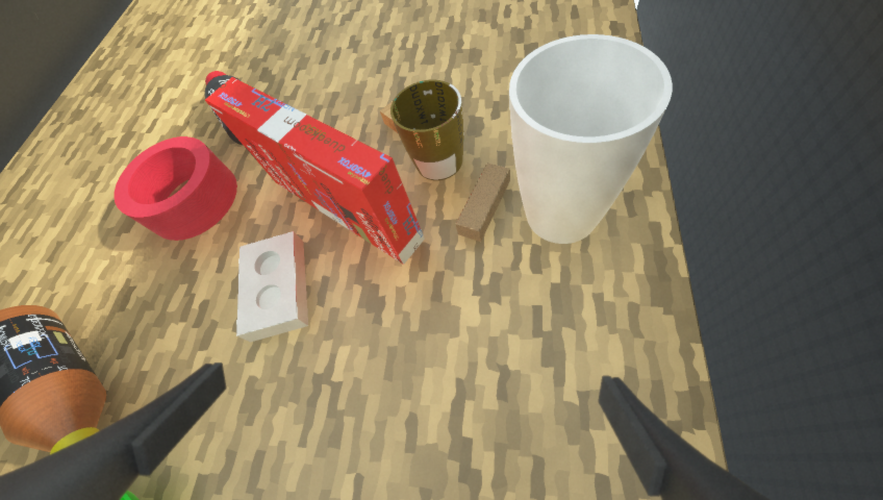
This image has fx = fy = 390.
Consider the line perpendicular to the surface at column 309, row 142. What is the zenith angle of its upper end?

approx. 0 degrees

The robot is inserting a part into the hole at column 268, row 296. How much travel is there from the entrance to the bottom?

approx. 0.2 inches

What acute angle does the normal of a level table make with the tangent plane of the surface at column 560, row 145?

approx. 1 degree

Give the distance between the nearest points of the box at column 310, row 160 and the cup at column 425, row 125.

approx. 2.0 inches

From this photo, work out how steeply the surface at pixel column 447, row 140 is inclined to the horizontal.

approx. 87 degrees

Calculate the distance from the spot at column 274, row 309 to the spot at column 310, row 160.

approx. 5.6 inches

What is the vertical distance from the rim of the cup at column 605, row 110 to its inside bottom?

approx. 5.6 inches

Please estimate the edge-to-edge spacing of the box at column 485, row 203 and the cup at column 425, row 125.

approx. 1.1 inches

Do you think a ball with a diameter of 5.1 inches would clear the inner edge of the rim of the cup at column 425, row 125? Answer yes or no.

no

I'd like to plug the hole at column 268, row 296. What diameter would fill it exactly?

approx. 0.9 inches

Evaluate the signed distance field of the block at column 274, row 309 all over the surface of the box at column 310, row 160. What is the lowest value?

approx. 1.4 inches

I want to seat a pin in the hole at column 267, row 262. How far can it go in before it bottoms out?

approx. 0.4 inches

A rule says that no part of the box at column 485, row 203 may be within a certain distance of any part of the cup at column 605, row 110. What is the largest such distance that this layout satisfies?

approx. 0.9 inches

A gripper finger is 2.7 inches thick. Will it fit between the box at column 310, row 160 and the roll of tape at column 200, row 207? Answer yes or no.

no

